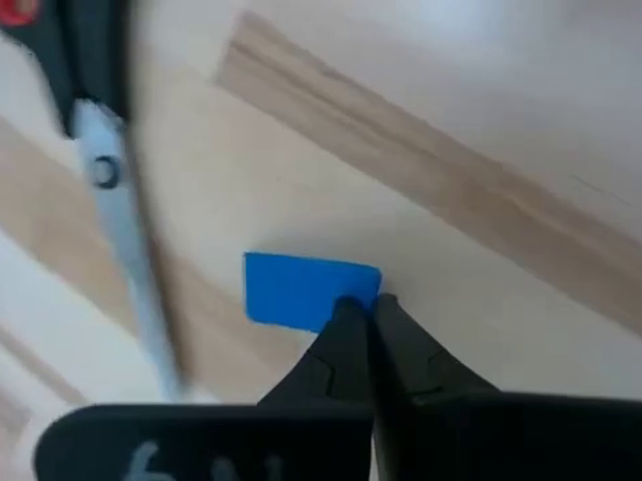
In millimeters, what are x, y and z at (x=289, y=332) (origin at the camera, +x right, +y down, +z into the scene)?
(-9, 27, 129)

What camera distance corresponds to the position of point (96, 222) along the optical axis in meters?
0.15

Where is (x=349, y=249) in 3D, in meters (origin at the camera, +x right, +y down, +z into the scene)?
(0.008, 0.002, 0.120)

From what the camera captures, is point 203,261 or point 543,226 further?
point 203,261

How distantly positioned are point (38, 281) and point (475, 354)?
153 mm

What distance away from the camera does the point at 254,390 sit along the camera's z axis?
0.14 m

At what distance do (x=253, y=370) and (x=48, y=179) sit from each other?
0.10m

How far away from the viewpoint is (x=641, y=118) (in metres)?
0.10

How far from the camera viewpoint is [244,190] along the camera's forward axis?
128 millimetres

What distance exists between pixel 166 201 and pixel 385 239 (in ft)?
0.23

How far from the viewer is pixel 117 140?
133mm

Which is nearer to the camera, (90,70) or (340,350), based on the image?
(340,350)

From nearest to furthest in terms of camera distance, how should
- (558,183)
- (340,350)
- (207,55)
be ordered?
(340,350) < (558,183) < (207,55)

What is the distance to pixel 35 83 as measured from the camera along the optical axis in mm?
148

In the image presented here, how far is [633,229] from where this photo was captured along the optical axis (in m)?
0.10

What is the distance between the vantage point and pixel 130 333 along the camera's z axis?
0.15m

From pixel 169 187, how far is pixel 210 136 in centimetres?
2.2
